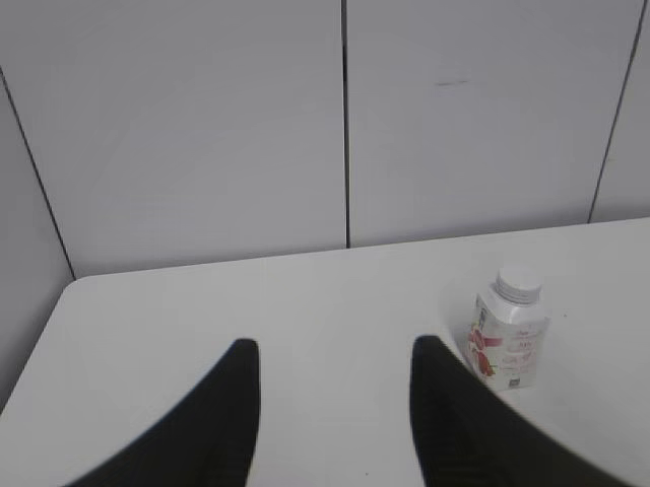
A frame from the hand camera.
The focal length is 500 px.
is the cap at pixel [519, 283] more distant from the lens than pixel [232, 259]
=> No
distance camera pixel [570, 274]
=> 22.3 inches
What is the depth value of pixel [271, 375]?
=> 17.9 inches
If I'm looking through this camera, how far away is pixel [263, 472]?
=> 14.7 inches
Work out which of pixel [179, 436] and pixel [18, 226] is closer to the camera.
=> Pixel [179, 436]
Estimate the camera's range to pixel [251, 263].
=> 24.2 inches
